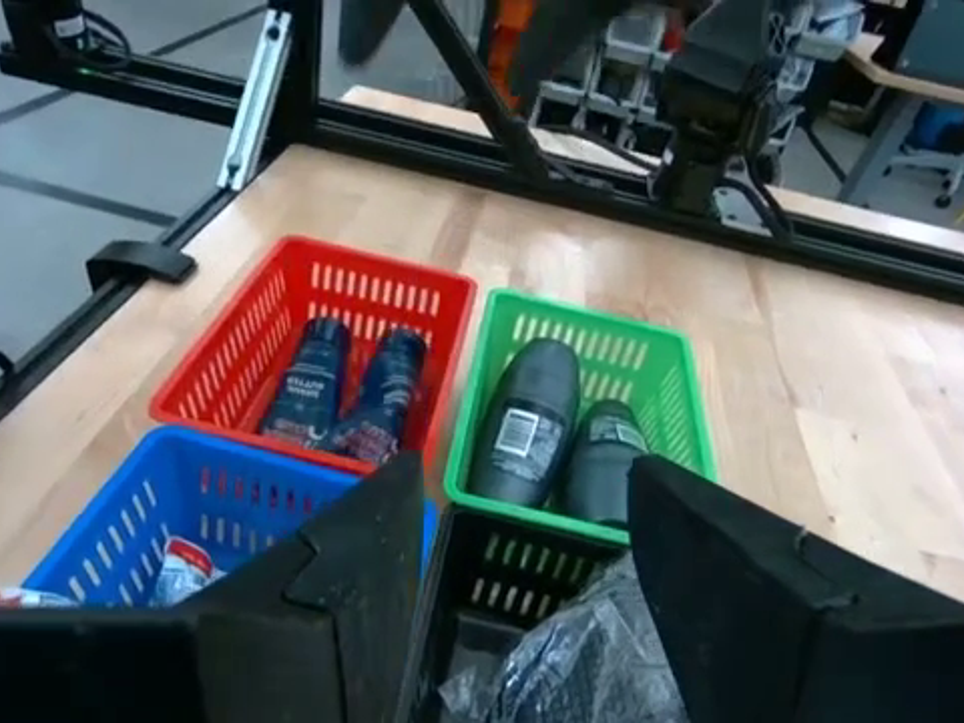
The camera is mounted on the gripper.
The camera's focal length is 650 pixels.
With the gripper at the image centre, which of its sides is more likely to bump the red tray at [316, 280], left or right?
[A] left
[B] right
A

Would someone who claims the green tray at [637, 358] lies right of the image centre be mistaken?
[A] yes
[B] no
B

